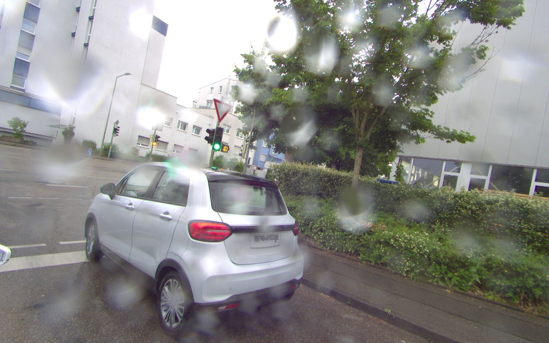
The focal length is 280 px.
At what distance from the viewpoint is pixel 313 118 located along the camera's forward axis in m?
9.26

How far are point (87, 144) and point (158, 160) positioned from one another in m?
7.39

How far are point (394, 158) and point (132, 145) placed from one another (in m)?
33.2

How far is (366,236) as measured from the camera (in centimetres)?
634

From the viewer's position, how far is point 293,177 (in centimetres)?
1064

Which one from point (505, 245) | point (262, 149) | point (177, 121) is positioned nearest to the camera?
point (505, 245)

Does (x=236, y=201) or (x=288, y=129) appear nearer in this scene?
(x=236, y=201)

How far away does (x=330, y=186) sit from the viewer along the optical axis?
9.40 metres

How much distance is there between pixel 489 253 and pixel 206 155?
4234cm

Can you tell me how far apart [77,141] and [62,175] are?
721 inches

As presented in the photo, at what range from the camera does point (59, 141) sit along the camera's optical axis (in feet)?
101

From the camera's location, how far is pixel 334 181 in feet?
30.7

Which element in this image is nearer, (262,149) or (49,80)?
(49,80)

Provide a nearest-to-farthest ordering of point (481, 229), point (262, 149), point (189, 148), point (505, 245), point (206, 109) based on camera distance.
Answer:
point (505, 245)
point (481, 229)
point (189, 148)
point (206, 109)
point (262, 149)

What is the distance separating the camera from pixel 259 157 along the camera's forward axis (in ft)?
178

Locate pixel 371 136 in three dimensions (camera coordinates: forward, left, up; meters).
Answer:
(8.58, -2.92, 1.25)

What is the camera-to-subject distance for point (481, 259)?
4.81m

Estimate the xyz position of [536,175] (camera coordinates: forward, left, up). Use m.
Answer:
(12.59, -11.65, 0.17)

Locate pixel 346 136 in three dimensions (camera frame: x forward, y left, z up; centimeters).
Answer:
(849, -213, 123)

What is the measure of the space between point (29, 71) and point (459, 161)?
39.3 m

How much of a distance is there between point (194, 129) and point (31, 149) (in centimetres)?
2025

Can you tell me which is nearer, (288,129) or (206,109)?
(288,129)

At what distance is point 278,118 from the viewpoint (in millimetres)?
17928
